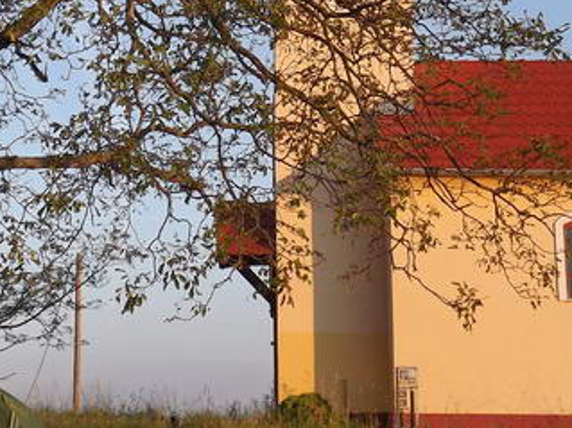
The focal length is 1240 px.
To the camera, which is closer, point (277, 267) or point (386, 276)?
point (277, 267)

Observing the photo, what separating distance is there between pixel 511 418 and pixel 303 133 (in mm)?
9396

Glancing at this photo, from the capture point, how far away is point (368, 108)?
1422 centimetres

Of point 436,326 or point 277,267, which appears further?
point 436,326

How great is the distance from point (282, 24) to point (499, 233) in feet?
12.3

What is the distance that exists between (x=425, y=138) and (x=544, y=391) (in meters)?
8.39

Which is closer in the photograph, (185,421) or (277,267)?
(277,267)

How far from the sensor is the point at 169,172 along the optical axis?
41.9ft

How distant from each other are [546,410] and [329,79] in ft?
31.5

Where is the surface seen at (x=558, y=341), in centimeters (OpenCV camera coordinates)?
(463, 215, 2131)

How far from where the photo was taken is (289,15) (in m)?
13.6

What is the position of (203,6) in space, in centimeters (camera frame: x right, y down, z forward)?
(-84, -213, 1255)

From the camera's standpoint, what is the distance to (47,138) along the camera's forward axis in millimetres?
14119

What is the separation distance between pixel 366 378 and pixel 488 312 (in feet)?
8.54

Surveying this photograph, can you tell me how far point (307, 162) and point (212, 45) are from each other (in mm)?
1851

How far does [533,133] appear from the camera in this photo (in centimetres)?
2223

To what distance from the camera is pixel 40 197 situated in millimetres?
12096

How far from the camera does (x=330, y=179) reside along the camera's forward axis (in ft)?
47.1

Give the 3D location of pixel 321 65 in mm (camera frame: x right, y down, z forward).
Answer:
(409, -1699, 14039)

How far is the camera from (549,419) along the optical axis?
69.2 ft

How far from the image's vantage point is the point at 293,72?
1425 cm
